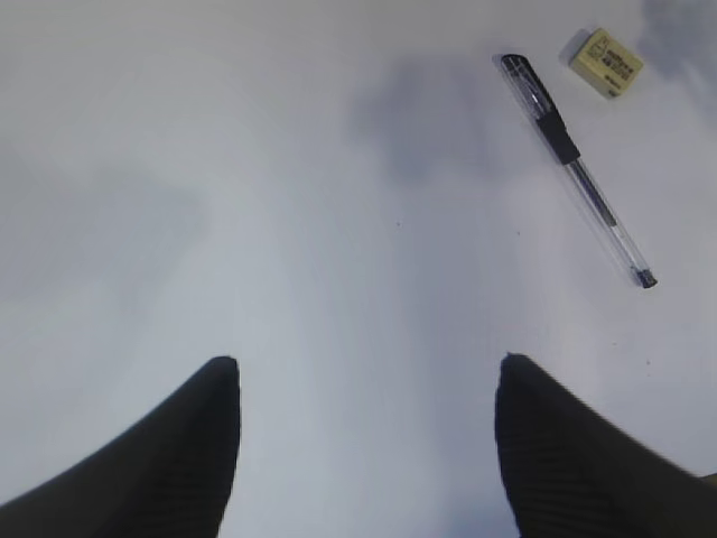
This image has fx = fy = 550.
Operator: Straight-line distance, the eraser at [605, 62] to pixel [571, 363]? Use a full sentence.
Robot: The 3D distance between the eraser at [605, 62] and pixel [571, 363] comes to 6.5 in.
Operator: distance from camera to pixel [524, 398]? Use a full sentence.
Robot: From where the picture was taken, pixel [524, 398] is about 4.0 in away.
Operator: Estimate the camera's range to the eraser at [605, 62]. Use a full sentence.
Robot: In camera coordinates, the eraser at [605, 62] has a depth of 11.8 in.
Operator: I want to know how far the pen at [577, 168] is from the camera. Use a full sentence.
Robot: Relative to the camera, the pen at [577, 168] sits at a depth of 12.2 in.
Operator: How far back from the lens is pixel [543, 321]? Use a full sentence.
Robot: The camera sees pixel [543, 321] at a depth of 12.2 in.
Operator: What is the depth value of pixel [315, 478]? Use a full sentence.
Robot: The z-distance from the camera to pixel [315, 478] is 11.8 in.
Operator: What's the range from the camera to pixel [31, 313]? Use a full sentence.
Robot: By my estimate, pixel [31, 313] is 11.5 in from the camera.
